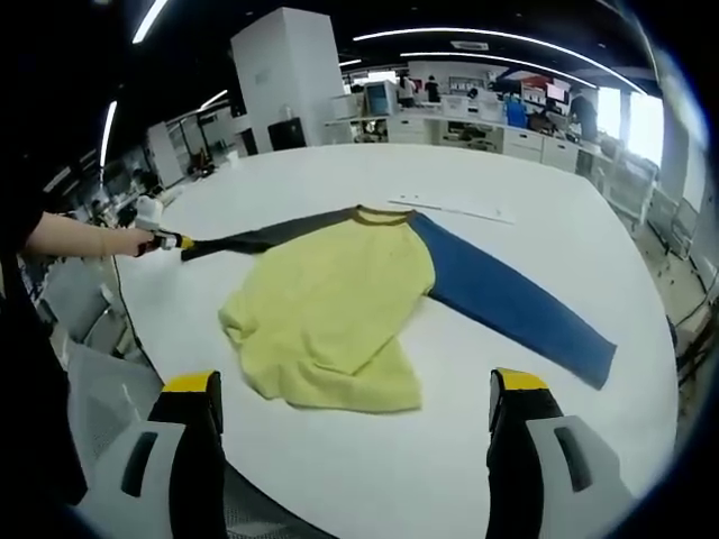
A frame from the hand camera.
> Tell me the distance from the camera to the surface at column 314, row 157. I need it in inches. Answer in a sentence.
The surface at column 314, row 157 has a depth from the camera of 38.6 inches.
> Estimate depth: the shirt @ column 331, row 309. I need it in inches. Answer in a sentence.
The camera's distance to the shirt @ column 331, row 309 comes out to 12.5 inches.
> Checking: how far is the surface at column 166, row 171 from my camera right now (inches)? Answer in a sentence.
The z-distance from the camera to the surface at column 166, row 171 is 161.5 inches.
> Okay, how far behind the round white table @ column 472, row 432 does the surface at column 464, row 128 sit (inches)? Answer in a sentence.
Relative to the camera, the surface at column 464, row 128 is deeper than the round white table @ column 472, row 432 by 136.7 inches.
